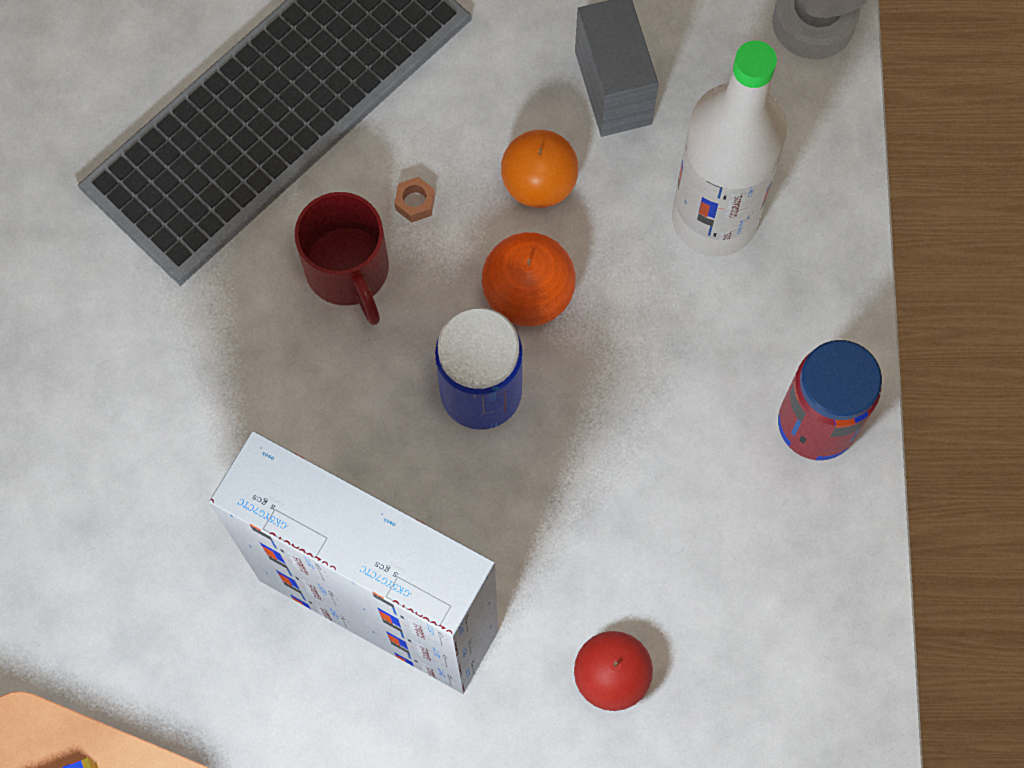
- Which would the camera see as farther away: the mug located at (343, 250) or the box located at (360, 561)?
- The mug.
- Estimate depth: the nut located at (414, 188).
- ~1.68 m.
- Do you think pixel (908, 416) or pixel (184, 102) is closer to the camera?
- Pixel (184, 102).
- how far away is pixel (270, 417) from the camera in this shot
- ~1.63 m.
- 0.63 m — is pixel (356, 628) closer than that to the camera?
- No.
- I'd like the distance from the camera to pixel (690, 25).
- ~1.74 m.
